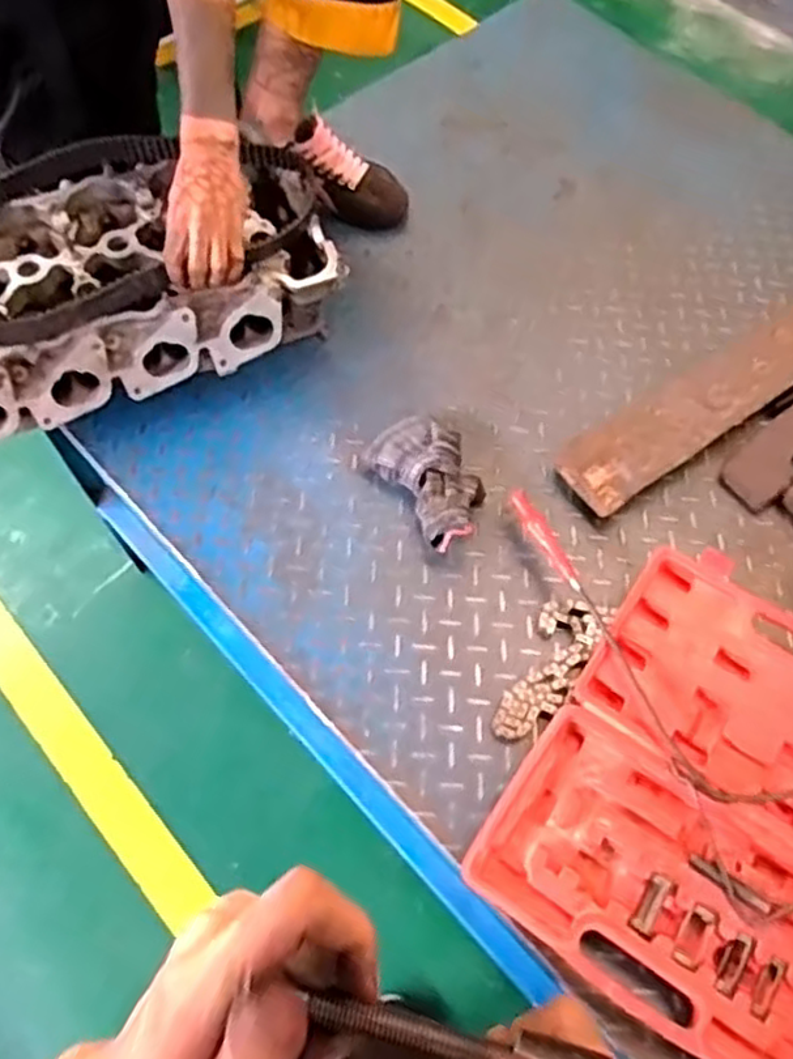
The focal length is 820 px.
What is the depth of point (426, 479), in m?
0.90
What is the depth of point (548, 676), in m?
0.83
